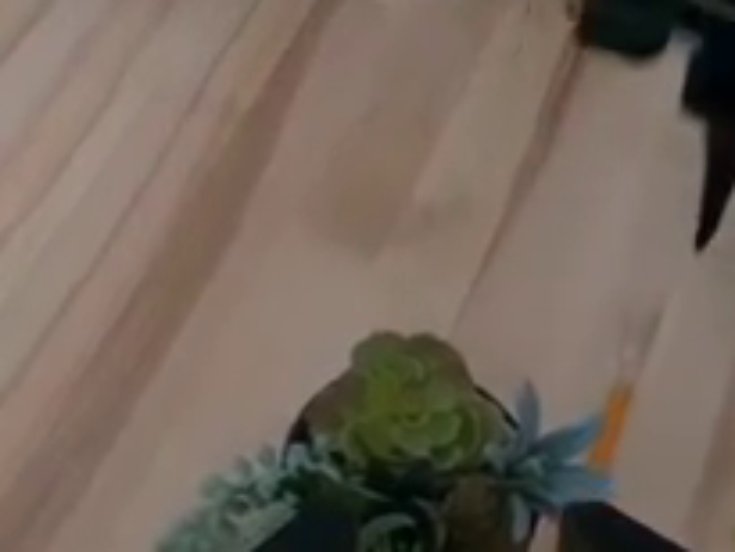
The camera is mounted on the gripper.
Give me the range from the camera to pixel (622, 188). Measure in inches. Roughly is fine. Say it as you would aloud. -> Twenty-four inches.
Does pixel (622, 216) appear closer to the camera than pixel (252, 496) in this picture? Answer yes or no. -> No.
Pixel (313, 335) and pixel (622, 216): distance? Measure in inches. Roughly is fine. Say it as you would aloud. -> Seven inches.
Depth estimate for pixel (614, 281), please. Measure in inches. Roughly is fine. Say it as you would aloud. -> Twenty-three inches.
